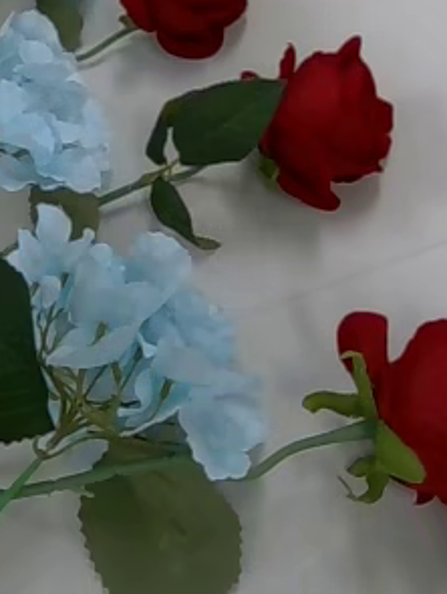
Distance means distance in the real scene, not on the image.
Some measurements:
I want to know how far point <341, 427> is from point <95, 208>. Close to 19.5 centimeters.
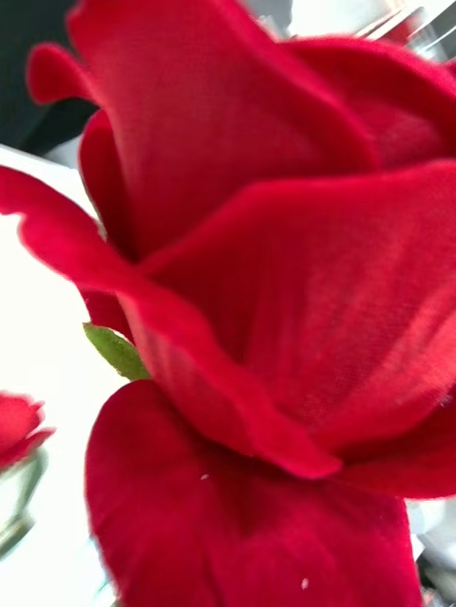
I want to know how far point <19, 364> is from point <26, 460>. Close to 9.2 centimeters.
